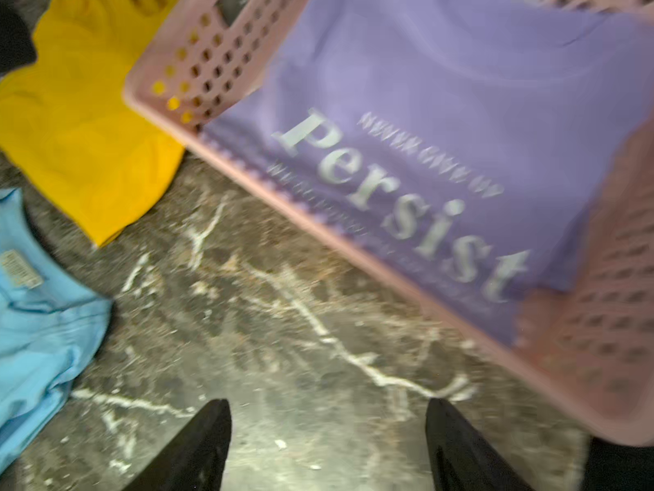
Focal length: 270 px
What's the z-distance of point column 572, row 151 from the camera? approximately 0.191 meters
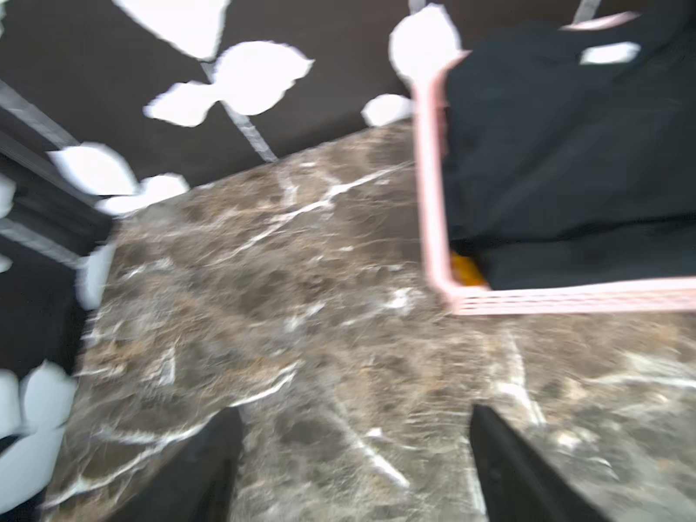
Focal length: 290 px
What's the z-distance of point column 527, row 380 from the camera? approximately 0.240 meters
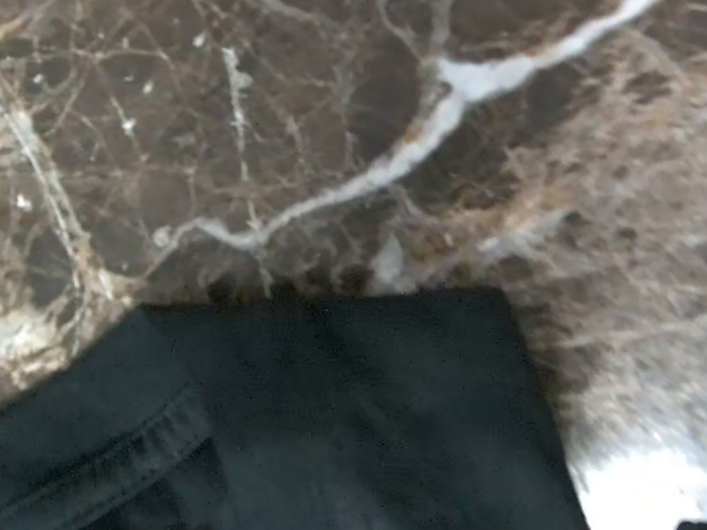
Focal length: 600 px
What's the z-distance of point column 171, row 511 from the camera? approximately 0.139 meters
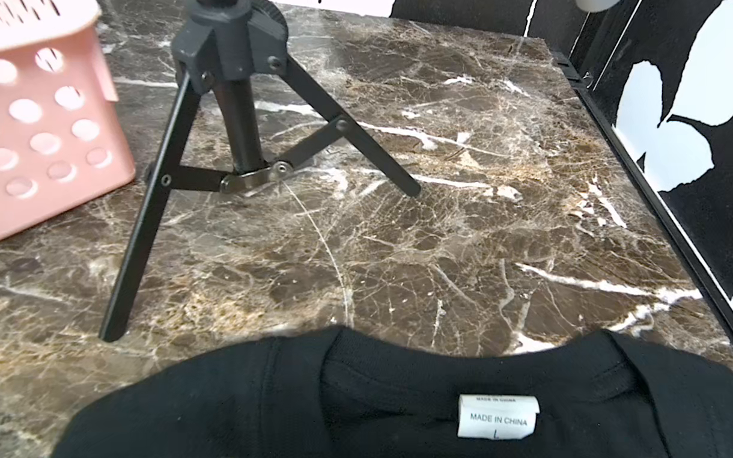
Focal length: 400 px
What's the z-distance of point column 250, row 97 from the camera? approximately 0.188 meters
